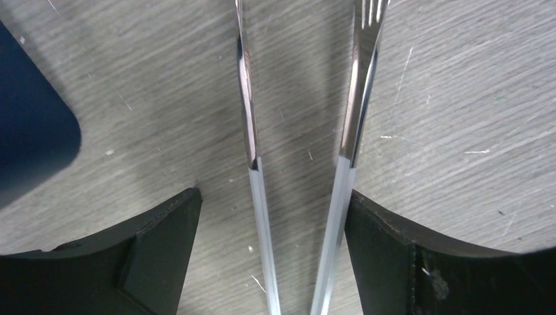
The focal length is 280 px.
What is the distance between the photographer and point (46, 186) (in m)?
0.152

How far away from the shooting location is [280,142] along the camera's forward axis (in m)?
0.145

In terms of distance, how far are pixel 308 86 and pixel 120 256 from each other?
0.105 meters

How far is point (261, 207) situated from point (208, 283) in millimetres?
58

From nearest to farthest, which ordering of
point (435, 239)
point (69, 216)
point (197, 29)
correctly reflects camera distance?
point (435, 239)
point (197, 29)
point (69, 216)

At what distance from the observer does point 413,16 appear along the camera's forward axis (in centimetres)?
13.0

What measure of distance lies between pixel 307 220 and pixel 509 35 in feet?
0.433

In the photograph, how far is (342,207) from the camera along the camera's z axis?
0.471ft

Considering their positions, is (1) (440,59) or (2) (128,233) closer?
(2) (128,233)

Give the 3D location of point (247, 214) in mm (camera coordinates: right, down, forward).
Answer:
(-15, 29, 155)

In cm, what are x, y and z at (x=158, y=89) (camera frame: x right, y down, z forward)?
(-5.7, -3.5, 13.9)

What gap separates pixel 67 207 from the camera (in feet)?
0.508

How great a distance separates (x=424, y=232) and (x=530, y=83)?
0.111 metres

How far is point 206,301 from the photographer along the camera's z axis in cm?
16.9

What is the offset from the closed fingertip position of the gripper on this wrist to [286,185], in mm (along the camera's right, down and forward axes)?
(10, -5, 1)

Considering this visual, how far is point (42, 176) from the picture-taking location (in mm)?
136

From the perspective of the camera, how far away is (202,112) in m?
0.142

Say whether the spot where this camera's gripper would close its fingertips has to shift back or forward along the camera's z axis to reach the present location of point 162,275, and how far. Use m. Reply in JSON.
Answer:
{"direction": "back", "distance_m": 0.048}

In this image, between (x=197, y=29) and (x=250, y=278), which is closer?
(x=197, y=29)

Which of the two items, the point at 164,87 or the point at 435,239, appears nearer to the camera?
the point at 435,239

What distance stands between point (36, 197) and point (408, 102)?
20.4cm

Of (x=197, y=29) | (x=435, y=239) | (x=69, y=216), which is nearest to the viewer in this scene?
(x=435, y=239)

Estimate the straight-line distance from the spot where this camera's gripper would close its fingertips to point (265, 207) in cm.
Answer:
0.8

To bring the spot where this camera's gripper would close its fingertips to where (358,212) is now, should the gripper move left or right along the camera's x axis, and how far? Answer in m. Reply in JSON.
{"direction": "right", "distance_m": 0.038}

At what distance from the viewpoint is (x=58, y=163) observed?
5.40 inches

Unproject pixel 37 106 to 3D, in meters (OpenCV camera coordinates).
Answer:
(-0.106, -0.024, 0.125)

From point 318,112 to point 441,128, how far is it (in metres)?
0.063
